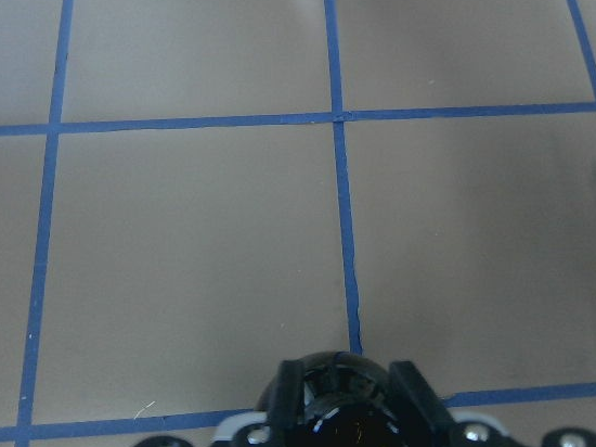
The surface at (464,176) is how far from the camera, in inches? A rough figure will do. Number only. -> 17
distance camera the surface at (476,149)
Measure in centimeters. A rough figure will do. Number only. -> 43
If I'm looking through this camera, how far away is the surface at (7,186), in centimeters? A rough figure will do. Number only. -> 41
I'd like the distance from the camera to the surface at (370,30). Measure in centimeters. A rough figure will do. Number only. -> 46
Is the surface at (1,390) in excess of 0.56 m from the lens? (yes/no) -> no
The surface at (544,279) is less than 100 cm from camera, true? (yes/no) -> yes
